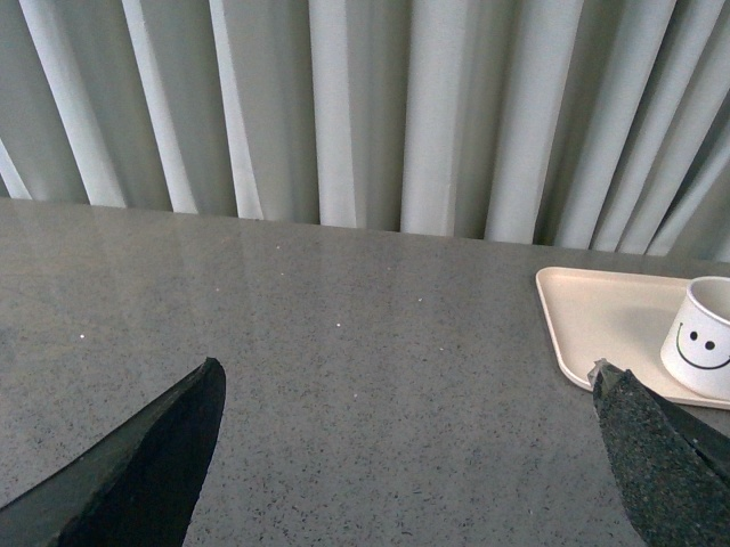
Query: How far does the mug sit from the gripper fingertips? Answer in m.
Result: Straight-line range from the fingertips to the mug: 0.429 metres.
